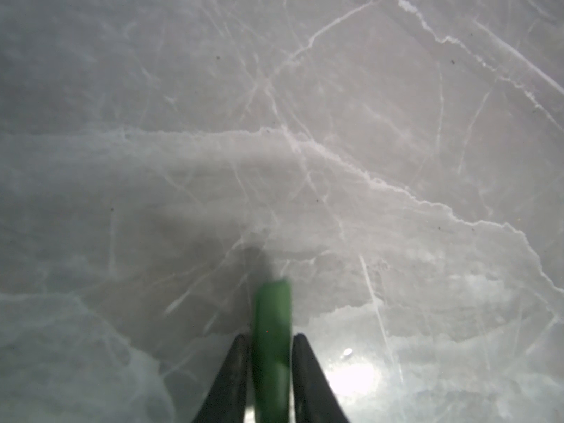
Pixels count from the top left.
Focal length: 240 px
### i need the depth for the surface at (235, 247)
Options: 5.3 centimeters | 9.9 centimeters | 18.4 centimeters
9.9 centimeters

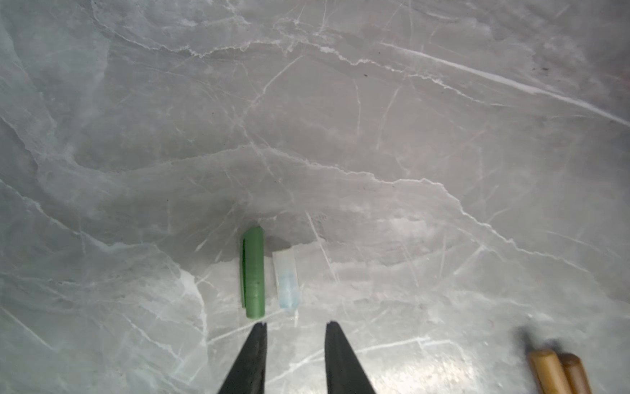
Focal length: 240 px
### i need the depth for the surface at (426, 53)
Options: 19.9 centimeters | 34.8 centimeters
19.9 centimeters

